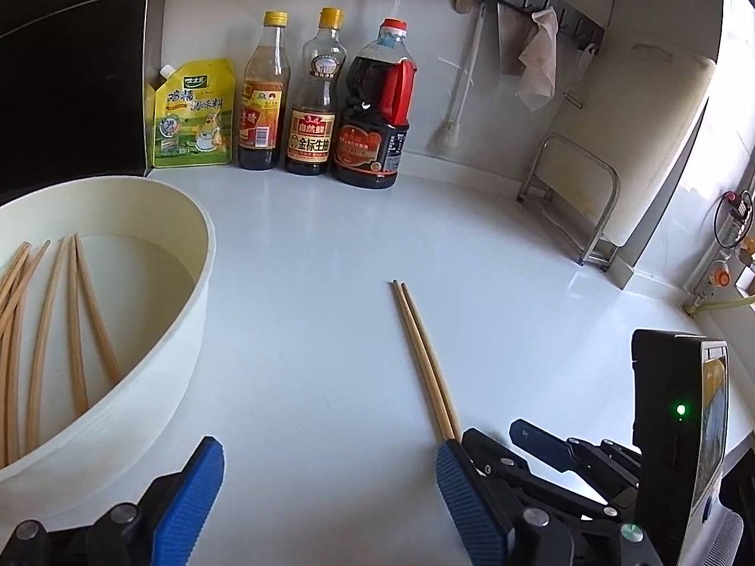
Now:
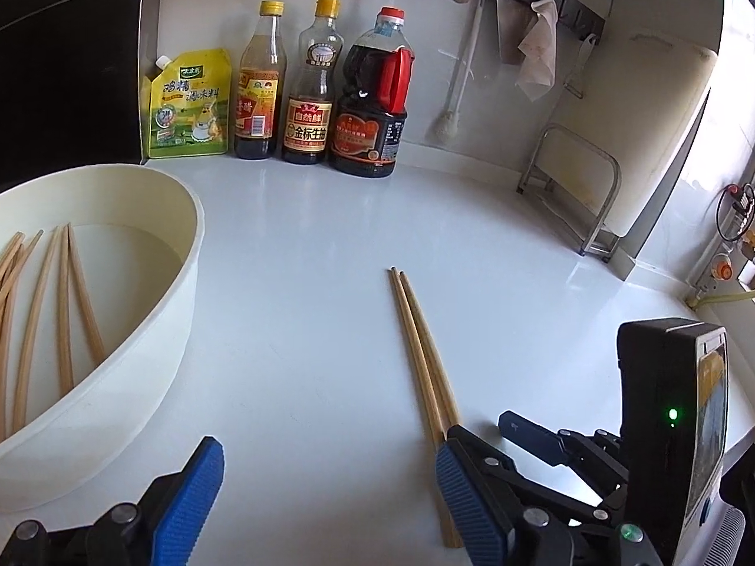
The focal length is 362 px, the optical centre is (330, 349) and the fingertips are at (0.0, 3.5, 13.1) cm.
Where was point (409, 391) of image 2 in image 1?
[417, 399]
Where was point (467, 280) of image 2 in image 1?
[469, 290]
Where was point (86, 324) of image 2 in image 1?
[97, 335]
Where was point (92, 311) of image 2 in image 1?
[103, 322]
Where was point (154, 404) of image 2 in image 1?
[167, 417]
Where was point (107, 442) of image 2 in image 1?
[123, 455]
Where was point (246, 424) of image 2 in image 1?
[252, 431]
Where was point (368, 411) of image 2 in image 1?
[374, 418]
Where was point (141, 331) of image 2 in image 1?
[158, 349]
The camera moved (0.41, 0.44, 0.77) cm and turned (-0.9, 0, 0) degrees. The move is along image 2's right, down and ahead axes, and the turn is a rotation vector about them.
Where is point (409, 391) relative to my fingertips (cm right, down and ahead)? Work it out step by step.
Same point in image 1: (417, 399)
Lens distortion: small
With the camera's turn undone = (417, 399) rotated by (0.9, 0, 0) degrees = (417, 393)
Shift in x = 417 - 409 = 8 px, too small to triangulate
Depth by eye ≈ 23.2 cm
Right of the camera ≈ 5.2 cm
Down from the camera ≈ 2.8 cm
Offset = (right, down, depth) - fingertips = (5.2, 2.8, 23.2) - (0.0, 3.5, 13.1) = (5.2, -0.7, 10.1) cm
Is that point where the fingertips would close? no
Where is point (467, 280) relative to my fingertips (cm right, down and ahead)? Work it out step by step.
Same point in image 1: (469, 290)
Lens distortion: small
With the camera's turn undone = (469, 290) rotated by (0.9, 0, 0) degrees = (469, 284)
Shift in y = 284 - 280 = 4 px, too small to triangulate
Depth by eye ≈ 33.1 cm
Right of the camera ≈ 13.4 cm
Down from the camera ≈ -6.8 cm
Offset = (right, down, depth) - fingertips = (13.4, -6.8, 33.1) - (0.0, 3.5, 13.1) = (13.4, -10.3, 20.0) cm
Is that point where the fingertips would close? no
